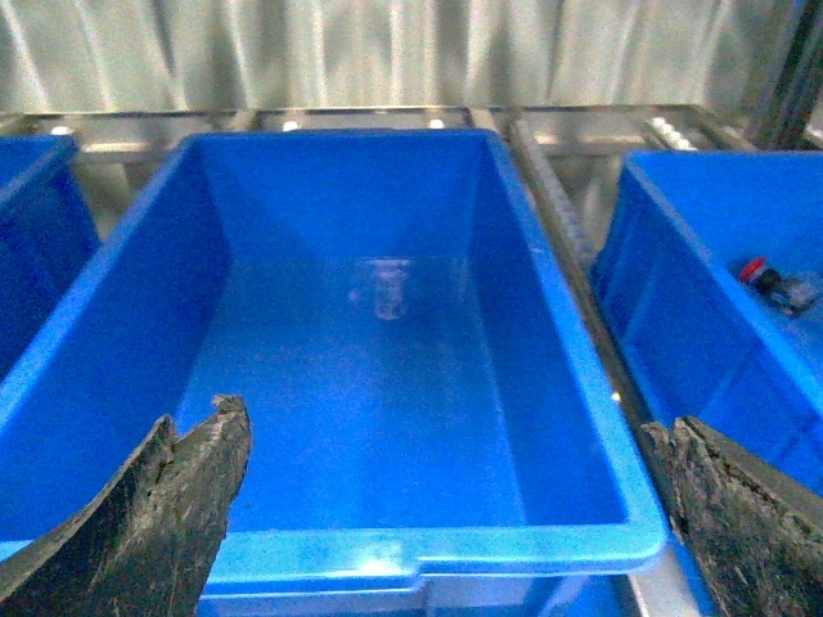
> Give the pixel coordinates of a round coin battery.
Not found.
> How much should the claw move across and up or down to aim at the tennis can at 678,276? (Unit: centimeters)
Can't see any tennis can.
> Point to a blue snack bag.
No blue snack bag in view.
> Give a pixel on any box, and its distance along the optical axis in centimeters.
425,557, 22.2 cm
